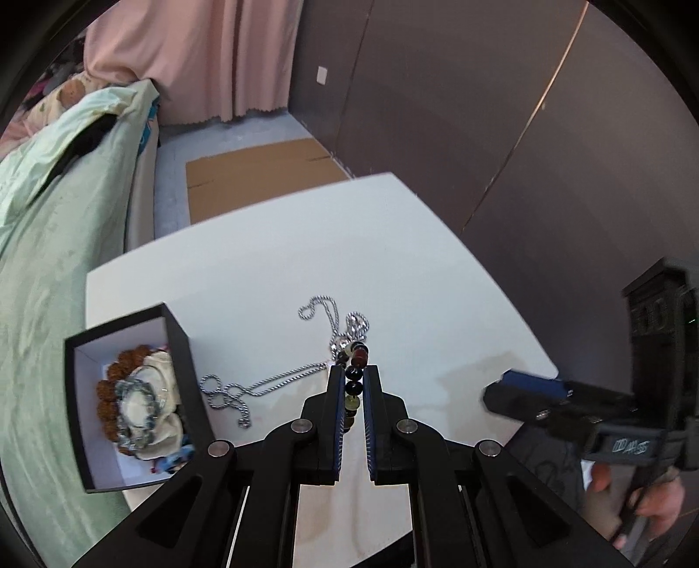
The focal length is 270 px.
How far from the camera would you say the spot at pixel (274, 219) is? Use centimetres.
Looks like 28.1 centimeters.
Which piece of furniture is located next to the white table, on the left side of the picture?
A bed with a pale green cover is next to the white table.
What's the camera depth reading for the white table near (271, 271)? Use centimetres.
The white table near (271, 271) sits about 24.8 centimeters away.
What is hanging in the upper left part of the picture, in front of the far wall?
A pink curtain
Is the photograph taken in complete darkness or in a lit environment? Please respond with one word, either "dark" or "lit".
Lit
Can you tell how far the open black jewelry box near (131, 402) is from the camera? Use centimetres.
Somewhere near 13.1 centimeters.
